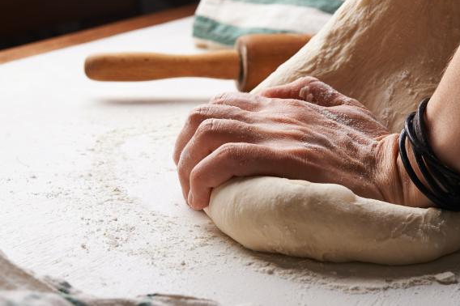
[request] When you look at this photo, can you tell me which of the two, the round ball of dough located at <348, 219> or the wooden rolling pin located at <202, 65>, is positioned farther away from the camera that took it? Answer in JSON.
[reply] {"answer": "wooden rolling pin"}
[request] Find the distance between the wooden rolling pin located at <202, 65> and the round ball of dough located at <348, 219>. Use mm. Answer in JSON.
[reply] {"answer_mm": 376}
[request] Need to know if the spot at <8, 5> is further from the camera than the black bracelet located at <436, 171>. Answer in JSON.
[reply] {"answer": true}
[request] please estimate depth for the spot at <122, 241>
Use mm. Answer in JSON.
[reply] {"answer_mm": 626}
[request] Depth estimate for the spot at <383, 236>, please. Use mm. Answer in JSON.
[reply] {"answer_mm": 592}
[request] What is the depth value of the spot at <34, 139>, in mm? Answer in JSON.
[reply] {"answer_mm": 783}
